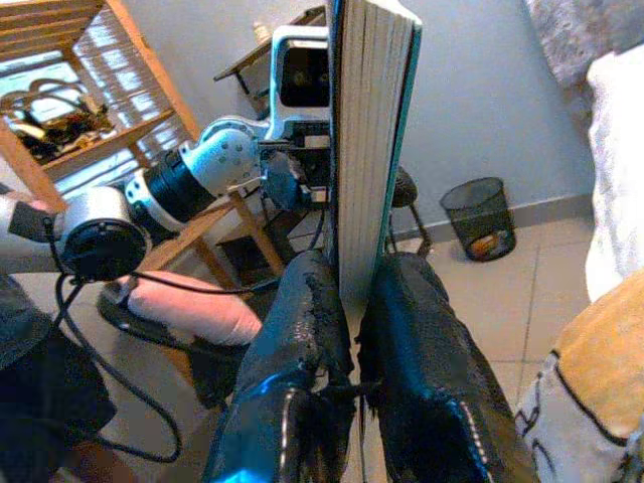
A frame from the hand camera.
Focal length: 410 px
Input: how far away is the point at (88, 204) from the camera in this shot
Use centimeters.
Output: 32.7 centimeters
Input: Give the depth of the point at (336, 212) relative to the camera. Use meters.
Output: 0.076 meters
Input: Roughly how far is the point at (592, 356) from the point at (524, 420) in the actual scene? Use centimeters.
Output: 12.0 centimeters
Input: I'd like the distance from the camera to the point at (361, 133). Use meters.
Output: 0.067 meters
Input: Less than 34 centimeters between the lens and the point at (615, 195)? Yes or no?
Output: no
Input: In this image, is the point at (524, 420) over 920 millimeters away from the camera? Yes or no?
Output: no
